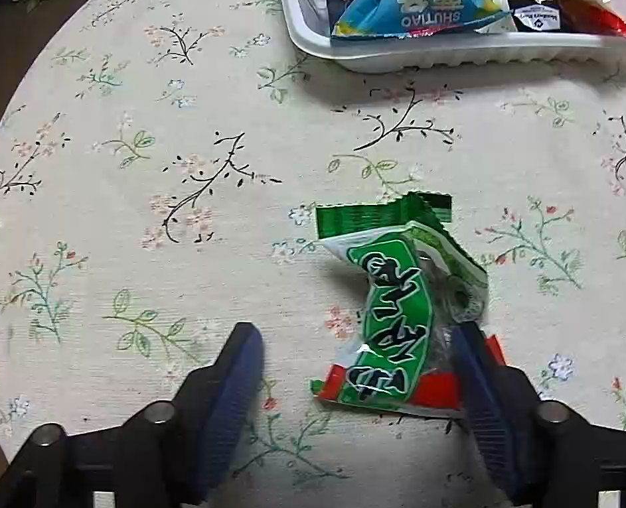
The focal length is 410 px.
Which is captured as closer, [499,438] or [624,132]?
[499,438]

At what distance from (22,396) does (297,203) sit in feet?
0.454

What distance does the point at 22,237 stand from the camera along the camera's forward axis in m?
0.158

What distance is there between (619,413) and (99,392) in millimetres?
184

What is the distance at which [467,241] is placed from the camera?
0.143 metres

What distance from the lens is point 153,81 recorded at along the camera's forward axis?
0.640 ft

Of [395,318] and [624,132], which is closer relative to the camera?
[395,318]

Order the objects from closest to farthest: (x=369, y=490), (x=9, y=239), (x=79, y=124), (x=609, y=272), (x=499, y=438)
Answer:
(x=499, y=438) → (x=369, y=490) → (x=609, y=272) → (x=9, y=239) → (x=79, y=124)

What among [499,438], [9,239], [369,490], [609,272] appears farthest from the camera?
[9,239]

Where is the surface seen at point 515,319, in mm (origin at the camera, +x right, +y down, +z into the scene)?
(69, 24, 128)

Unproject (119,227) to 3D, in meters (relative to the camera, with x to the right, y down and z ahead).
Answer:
(-0.080, -0.010, 0.156)

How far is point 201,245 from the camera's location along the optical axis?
5.91 inches

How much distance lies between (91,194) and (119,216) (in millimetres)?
23

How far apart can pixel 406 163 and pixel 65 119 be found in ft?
0.603

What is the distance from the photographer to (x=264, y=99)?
18.2 centimetres

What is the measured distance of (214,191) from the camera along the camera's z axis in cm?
16.0

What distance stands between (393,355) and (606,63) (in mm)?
226

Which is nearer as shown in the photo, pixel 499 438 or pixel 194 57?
pixel 499 438

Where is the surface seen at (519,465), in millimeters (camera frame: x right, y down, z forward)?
(37, 41, 63)

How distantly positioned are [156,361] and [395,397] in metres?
0.080

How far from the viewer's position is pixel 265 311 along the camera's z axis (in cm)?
13.8

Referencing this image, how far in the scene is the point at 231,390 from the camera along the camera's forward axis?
0.093 metres

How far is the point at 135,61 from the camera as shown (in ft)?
0.675
